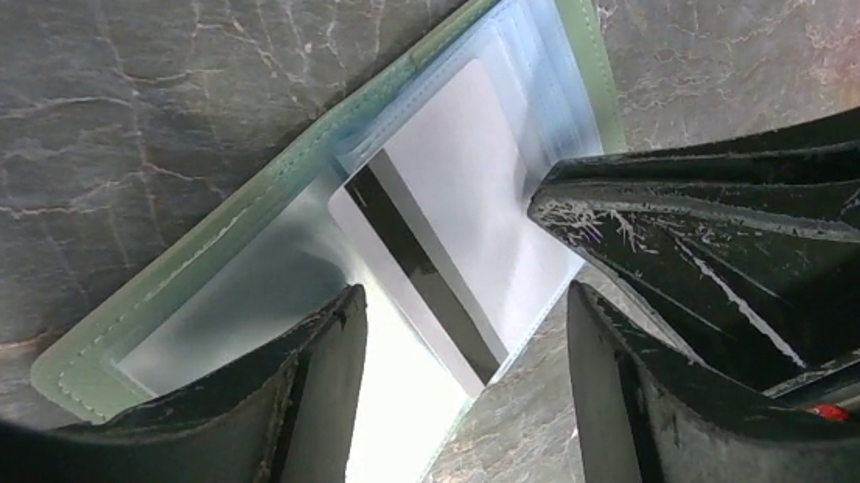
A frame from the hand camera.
How far is the pale green card holder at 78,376 from the end of the gripper fingers in centimetres? A rough figure will do.
Answer:
8 centimeters
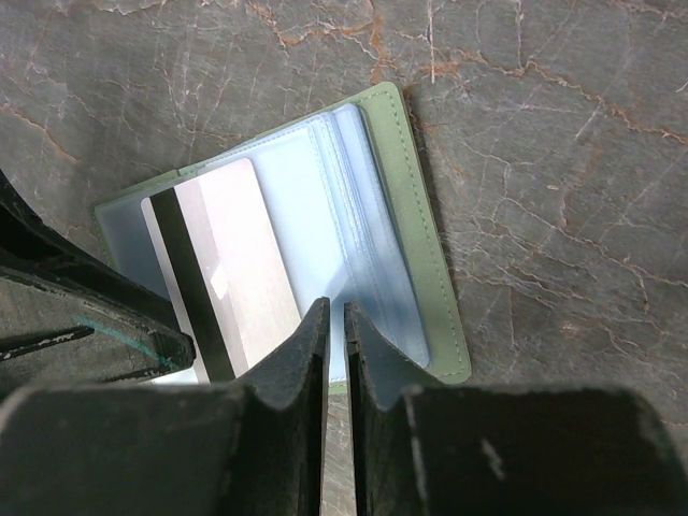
How far is the pale green card holder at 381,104 from the end of the gripper fingers in centimetres? A rough figure will do.
Answer:
7 centimeters
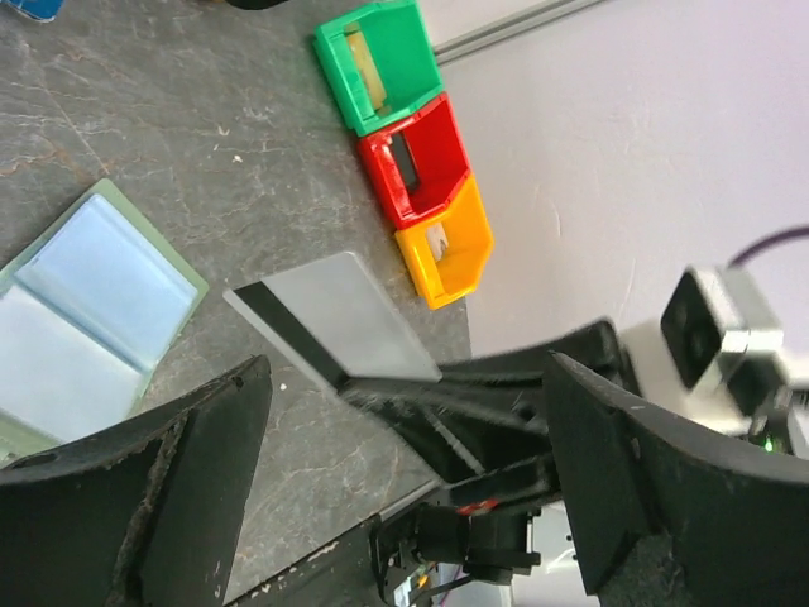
How far is the black strip at 257,296 from the end of the gripper fingers in centimetres? A rough figure will do.
Answer:
7 centimeters
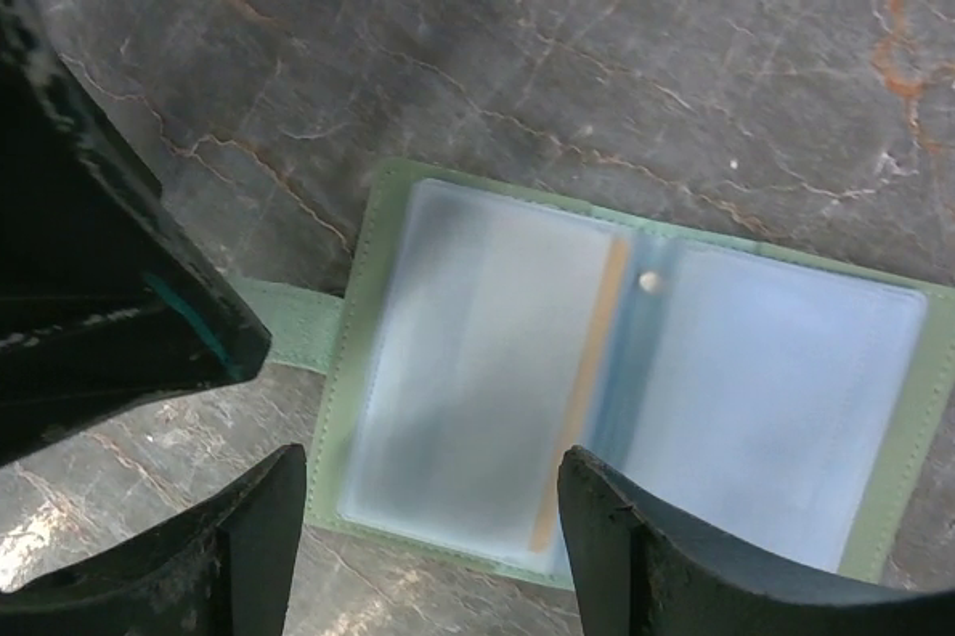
How far is the pale green strap from the end of the gripper fingers in centimetres? A rough figure will do.
Answer:
6 centimeters
